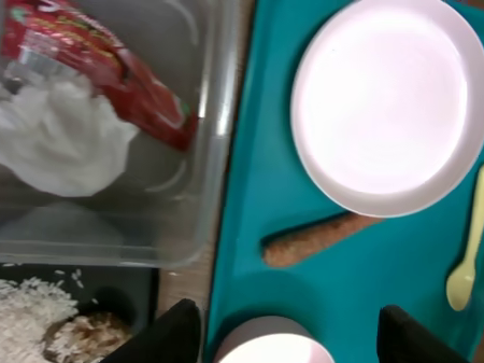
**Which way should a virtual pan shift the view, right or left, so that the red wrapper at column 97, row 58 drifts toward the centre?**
Left

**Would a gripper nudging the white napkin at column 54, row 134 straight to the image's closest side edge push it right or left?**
Left

